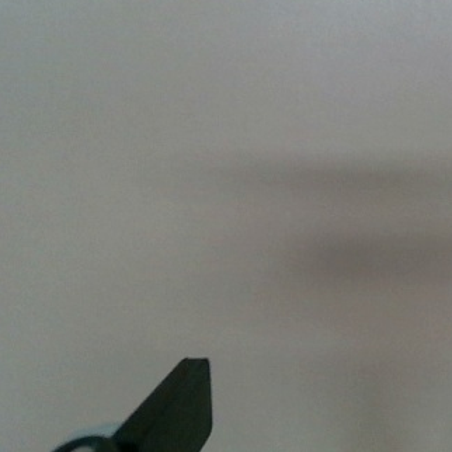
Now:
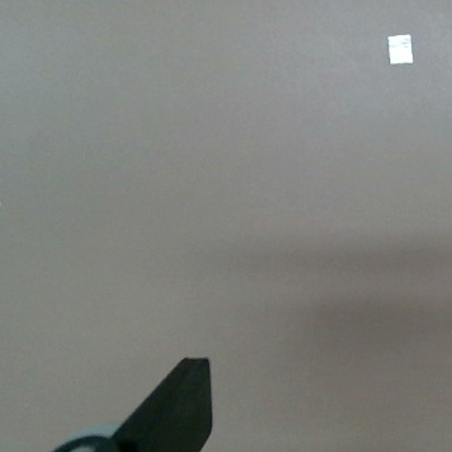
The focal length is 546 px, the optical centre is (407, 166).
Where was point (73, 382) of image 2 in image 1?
[64, 285]
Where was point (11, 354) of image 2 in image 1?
out of view
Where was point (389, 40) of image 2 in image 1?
out of view
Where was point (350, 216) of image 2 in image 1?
[351, 117]
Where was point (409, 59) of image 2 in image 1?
out of view
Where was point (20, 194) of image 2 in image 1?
out of view
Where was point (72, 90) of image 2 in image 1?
out of view
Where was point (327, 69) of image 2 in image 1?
out of view
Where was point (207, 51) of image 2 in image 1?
out of view
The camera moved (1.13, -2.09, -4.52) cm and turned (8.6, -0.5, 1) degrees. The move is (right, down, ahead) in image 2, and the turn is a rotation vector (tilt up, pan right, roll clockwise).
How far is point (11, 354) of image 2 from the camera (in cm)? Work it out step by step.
Match in image 1: out of view, so can't triangulate
Depth by eye ≈ 62.2 cm
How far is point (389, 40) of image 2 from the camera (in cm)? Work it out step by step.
Match in image 1: out of view, so can't triangulate
Depth by eye ≈ 59.0 cm
